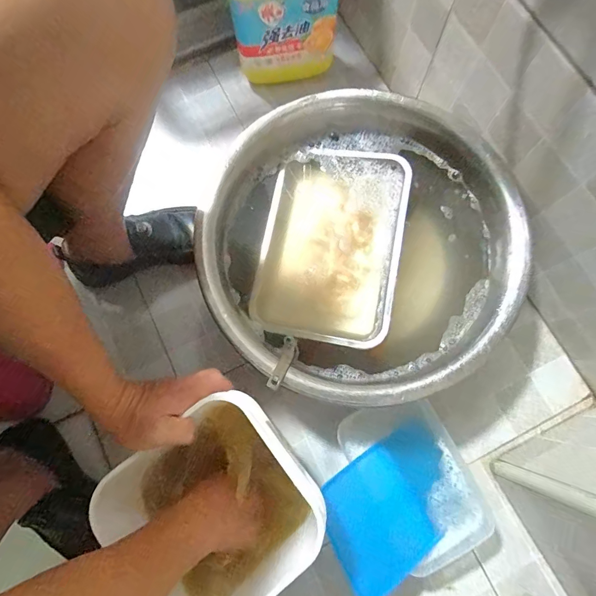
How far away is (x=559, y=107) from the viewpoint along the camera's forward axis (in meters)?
0.457

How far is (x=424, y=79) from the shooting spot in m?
0.631

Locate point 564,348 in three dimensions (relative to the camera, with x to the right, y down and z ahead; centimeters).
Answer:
(44.3, 8.5, 61.3)

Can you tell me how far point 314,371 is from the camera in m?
0.512

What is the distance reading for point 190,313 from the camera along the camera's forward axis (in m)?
0.651

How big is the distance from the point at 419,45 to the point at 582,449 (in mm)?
656

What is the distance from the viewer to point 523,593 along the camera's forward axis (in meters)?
0.534

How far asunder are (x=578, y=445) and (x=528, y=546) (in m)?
0.181

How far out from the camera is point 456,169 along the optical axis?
586 mm

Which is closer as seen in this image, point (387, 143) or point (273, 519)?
point (273, 519)

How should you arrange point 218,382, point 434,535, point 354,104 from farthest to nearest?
point 354,104 → point 434,535 → point 218,382

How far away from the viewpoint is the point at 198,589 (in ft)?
1.416

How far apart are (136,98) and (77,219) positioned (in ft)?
0.690

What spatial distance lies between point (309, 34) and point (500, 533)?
86.6 centimetres

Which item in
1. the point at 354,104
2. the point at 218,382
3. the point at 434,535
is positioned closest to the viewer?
the point at 218,382

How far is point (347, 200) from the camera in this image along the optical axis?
60.3 centimetres

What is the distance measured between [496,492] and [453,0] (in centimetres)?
73.4

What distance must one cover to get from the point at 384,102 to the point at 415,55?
0.476 feet

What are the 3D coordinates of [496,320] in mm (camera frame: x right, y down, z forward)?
(264, 30, 491)

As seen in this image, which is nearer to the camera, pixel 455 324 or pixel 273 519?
pixel 273 519

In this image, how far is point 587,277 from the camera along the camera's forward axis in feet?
1.651

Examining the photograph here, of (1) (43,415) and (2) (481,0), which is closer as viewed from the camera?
(2) (481,0)

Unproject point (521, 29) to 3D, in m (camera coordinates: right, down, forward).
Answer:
(0.273, -0.327, 0.449)
